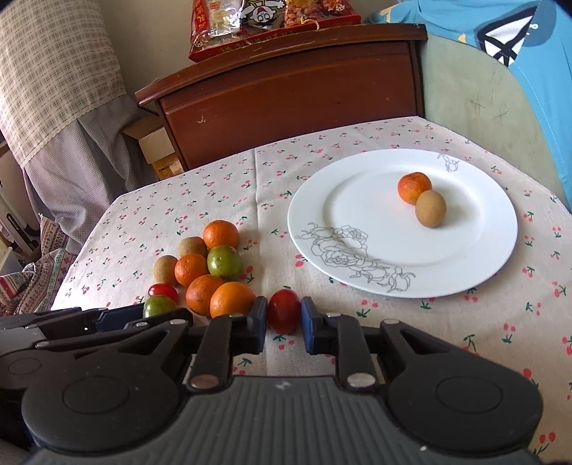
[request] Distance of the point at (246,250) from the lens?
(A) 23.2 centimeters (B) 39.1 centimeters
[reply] (A) 23.2 centimeters
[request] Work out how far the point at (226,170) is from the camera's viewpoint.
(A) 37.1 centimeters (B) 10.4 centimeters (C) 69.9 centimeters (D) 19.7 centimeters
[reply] (A) 37.1 centimeters
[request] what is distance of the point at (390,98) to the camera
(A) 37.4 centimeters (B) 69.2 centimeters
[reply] (A) 37.4 centimeters
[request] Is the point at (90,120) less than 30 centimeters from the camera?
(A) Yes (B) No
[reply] (B) No
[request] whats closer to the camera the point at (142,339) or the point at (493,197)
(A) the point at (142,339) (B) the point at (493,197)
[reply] (A) the point at (142,339)
